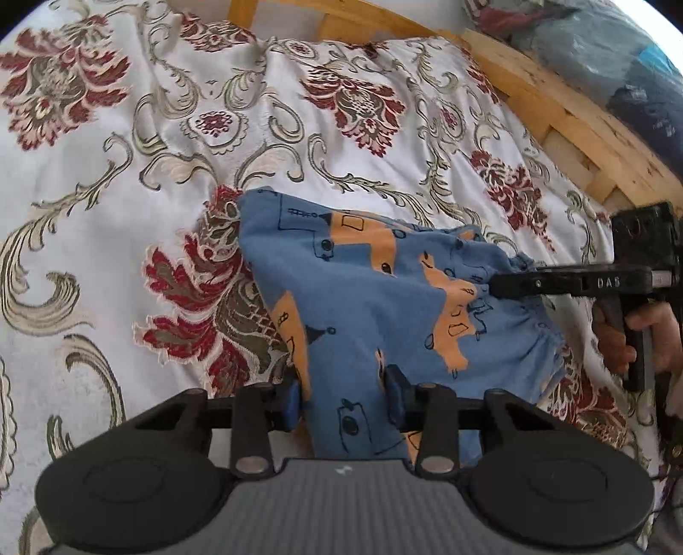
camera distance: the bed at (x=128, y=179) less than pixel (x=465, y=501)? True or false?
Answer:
false
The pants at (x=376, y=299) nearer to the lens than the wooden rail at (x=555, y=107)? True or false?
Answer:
true
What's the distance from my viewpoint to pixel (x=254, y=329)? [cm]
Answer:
16.6 centimetres
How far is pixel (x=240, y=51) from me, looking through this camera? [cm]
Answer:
31.7 centimetres
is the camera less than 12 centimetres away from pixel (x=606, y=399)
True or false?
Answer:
false
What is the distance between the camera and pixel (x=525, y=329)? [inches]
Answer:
8.2 inches
